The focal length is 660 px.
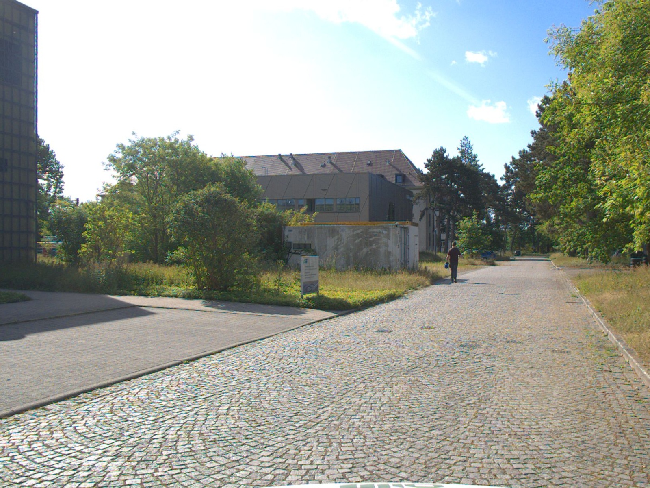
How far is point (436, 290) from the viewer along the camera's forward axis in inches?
938

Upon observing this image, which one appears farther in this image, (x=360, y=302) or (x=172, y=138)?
(x=172, y=138)

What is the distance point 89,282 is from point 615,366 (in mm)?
15045

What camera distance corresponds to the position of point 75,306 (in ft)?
48.5

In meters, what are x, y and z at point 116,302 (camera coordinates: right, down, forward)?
(-4.98, 1.34, 15.96)

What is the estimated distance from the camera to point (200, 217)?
1853cm

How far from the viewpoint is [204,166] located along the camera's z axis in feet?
116

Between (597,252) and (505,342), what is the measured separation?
919 inches

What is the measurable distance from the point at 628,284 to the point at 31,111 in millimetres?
22709

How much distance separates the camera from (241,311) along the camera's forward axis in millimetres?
15217

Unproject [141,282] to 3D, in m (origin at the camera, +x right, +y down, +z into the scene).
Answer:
(-5.77, 1.16, 20.97)

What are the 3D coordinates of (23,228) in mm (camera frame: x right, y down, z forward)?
(-11760, -578, 26204)

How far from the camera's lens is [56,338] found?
1059cm

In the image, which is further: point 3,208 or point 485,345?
point 3,208

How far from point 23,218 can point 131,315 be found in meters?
15.0

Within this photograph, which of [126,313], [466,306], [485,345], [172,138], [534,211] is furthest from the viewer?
[534,211]

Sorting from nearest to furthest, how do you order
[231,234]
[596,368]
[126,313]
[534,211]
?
[596,368] → [126,313] → [231,234] → [534,211]

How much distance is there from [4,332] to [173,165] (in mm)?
23443

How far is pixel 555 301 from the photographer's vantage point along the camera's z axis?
62.8 ft

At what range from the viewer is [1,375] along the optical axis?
304 inches

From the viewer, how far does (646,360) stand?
28.0 ft

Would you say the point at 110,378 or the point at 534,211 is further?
the point at 534,211

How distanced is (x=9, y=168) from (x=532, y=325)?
820 inches
